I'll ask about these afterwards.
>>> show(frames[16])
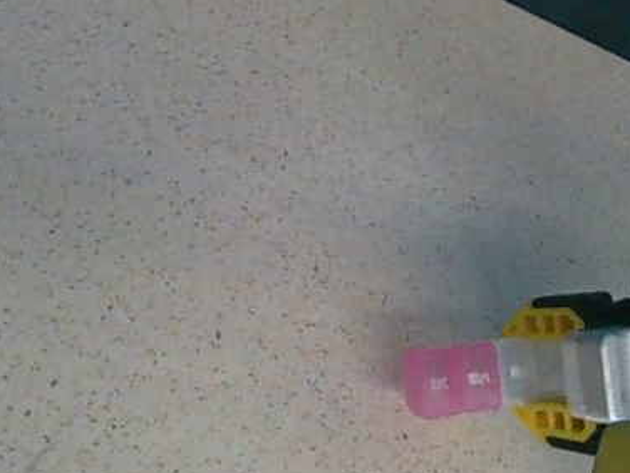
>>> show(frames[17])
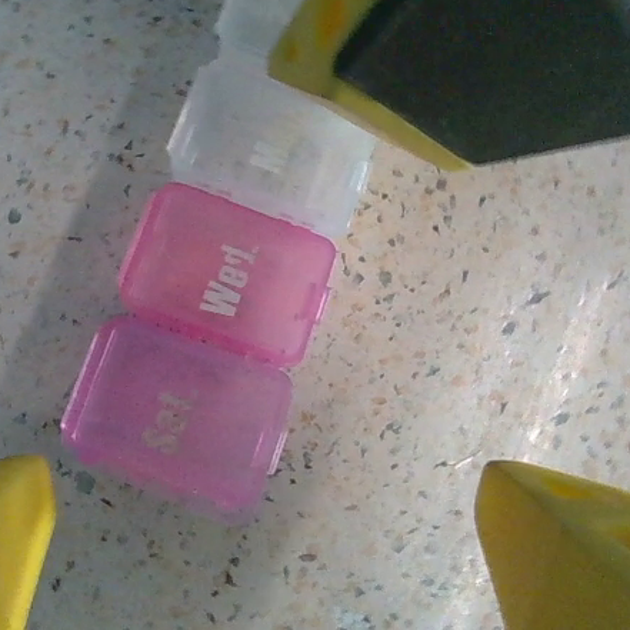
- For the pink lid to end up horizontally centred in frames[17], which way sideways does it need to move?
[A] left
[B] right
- B
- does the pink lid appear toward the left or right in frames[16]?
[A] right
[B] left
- A
